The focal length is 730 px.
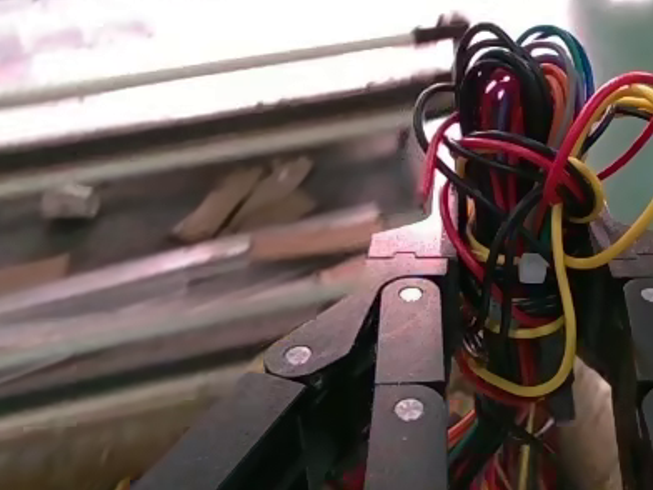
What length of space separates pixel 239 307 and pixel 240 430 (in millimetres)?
1090

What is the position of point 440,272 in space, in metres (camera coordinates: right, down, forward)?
(0.019, 0.004, 0.118)

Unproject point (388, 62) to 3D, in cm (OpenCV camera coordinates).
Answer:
(8.6, -25.0, 98.3)

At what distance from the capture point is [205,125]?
37.89 inches

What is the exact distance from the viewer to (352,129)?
0.964 metres

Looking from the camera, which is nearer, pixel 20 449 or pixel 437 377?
pixel 437 377

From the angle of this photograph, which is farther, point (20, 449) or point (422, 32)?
point (422, 32)

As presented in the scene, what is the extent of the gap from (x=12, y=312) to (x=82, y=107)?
0.469m

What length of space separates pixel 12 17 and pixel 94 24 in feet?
0.632

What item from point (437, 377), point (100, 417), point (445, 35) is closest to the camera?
point (437, 377)

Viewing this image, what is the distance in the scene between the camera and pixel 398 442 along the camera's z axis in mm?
84

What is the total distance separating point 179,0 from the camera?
4.104 ft

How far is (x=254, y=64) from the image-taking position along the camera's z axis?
3.117 feet

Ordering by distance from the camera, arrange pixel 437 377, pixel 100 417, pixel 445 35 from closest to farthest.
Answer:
pixel 437 377, pixel 100 417, pixel 445 35

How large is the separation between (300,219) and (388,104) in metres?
0.486

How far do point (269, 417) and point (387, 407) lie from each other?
14 millimetres

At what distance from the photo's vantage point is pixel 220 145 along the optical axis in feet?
3.188

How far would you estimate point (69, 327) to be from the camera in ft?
4.153

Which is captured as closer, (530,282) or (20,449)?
(530,282)

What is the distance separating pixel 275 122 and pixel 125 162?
0.632 ft

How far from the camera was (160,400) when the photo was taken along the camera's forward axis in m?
0.358

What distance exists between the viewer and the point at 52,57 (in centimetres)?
111.8

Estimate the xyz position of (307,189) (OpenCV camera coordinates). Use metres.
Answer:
(-0.033, -0.115, 1.505)
